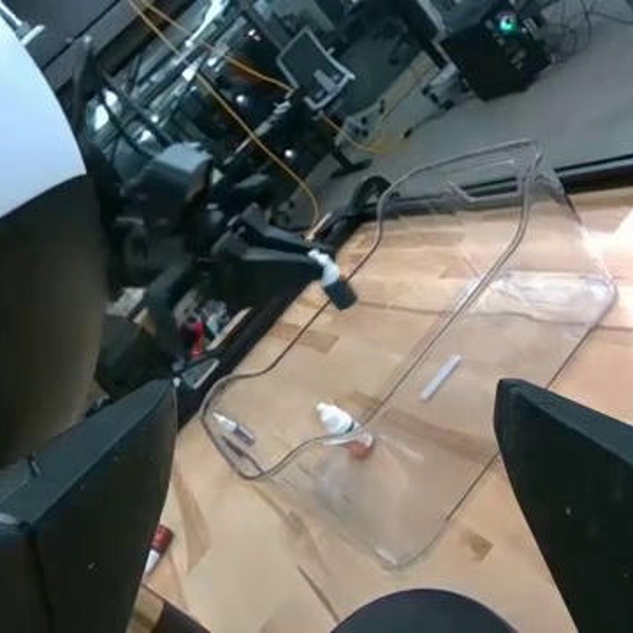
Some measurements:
Question: Check whether the white cap located at (340, 428) sits less than 23 cm away from the jaw tips. Yes or no?
Answer: No.

